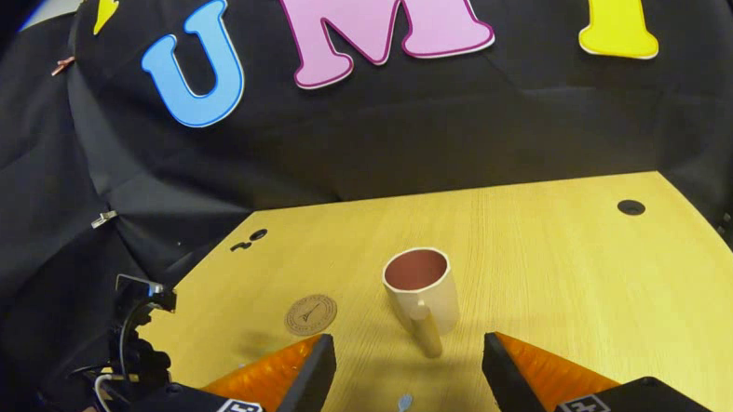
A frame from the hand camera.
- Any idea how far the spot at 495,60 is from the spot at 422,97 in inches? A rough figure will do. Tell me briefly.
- They're about 6 inches apart.
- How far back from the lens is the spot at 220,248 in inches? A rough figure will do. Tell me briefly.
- Somewhere near 29 inches.
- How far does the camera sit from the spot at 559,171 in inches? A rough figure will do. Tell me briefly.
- About 20 inches from the camera.
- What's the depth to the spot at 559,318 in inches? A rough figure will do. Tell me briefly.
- That's 10 inches.
